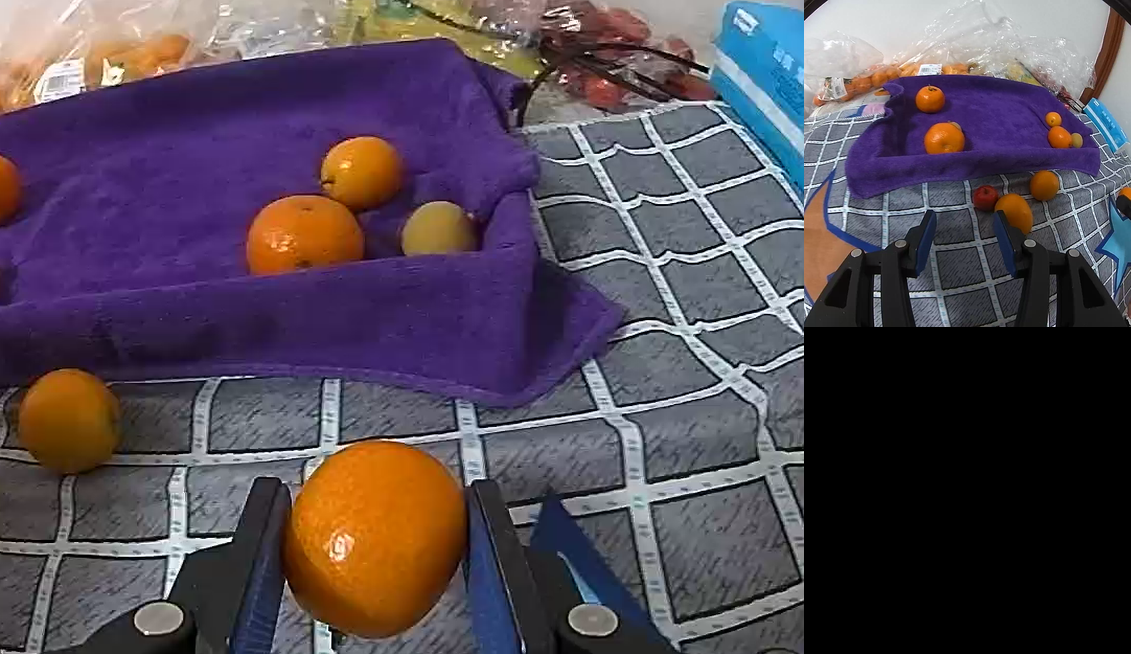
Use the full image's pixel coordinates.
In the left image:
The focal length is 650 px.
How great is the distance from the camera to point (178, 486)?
7.02 inches

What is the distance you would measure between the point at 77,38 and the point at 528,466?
433 millimetres

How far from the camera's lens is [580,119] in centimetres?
33.8

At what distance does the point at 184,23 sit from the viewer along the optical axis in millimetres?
404

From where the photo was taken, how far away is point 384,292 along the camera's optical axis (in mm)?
197

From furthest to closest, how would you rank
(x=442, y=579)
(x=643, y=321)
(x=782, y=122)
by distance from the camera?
(x=782, y=122)
(x=643, y=321)
(x=442, y=579)

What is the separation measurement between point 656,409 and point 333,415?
3.94 inches

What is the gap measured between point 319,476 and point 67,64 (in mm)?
420

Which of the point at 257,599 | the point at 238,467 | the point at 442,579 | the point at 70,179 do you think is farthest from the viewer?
the point at 70,179

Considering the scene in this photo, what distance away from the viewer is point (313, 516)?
10.6cm

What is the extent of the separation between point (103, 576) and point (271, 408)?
0.249 ft

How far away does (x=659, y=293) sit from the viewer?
23.1 centimetres

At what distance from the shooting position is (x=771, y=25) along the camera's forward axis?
10.35 inches

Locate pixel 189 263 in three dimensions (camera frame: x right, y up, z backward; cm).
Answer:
(-9.0, 2.7, -26.1)

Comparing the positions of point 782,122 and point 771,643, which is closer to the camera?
point 771,643

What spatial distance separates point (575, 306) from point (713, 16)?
33.3 centimetres

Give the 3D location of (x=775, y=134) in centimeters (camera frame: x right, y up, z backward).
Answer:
(18.6, 9.6, -27.2)

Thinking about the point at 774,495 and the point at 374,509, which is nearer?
the point at 374,509

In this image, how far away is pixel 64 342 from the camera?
0.203m

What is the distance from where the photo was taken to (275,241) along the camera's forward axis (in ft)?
0.729

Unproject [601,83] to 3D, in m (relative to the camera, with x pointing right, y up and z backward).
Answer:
(0.117, 0.141, -0.343)

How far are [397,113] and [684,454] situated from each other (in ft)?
0.792

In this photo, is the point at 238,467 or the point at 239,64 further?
the point at 239,64
